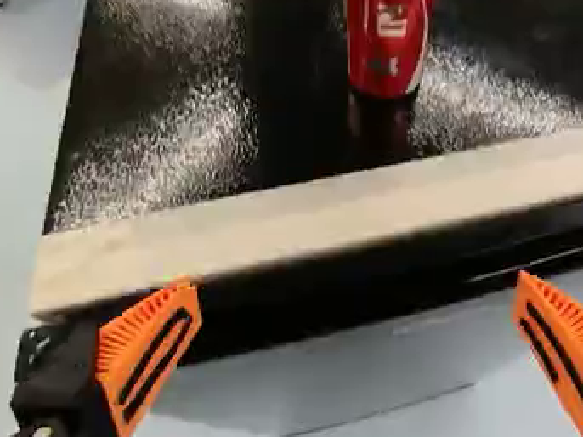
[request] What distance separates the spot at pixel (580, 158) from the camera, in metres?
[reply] 0.247 m
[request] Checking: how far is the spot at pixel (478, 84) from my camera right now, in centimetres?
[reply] 29.3 cm
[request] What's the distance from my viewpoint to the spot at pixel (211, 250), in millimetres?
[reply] 248 mm
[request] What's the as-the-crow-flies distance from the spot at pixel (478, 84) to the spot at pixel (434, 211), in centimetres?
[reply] 12.6 cm
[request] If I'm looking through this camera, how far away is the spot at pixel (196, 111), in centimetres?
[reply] 31.0 cm
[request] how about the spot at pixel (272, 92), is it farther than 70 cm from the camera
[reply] Nope
